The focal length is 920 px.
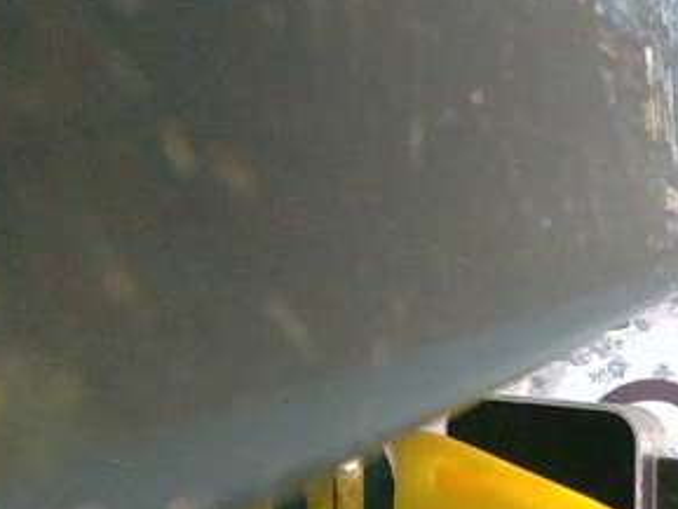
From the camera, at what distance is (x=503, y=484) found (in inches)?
3.21

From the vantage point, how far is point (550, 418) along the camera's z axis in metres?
0.196

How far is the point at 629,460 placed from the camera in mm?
189

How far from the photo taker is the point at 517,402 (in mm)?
201

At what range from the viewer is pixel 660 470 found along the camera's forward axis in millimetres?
191

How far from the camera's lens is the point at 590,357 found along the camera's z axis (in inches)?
26.94
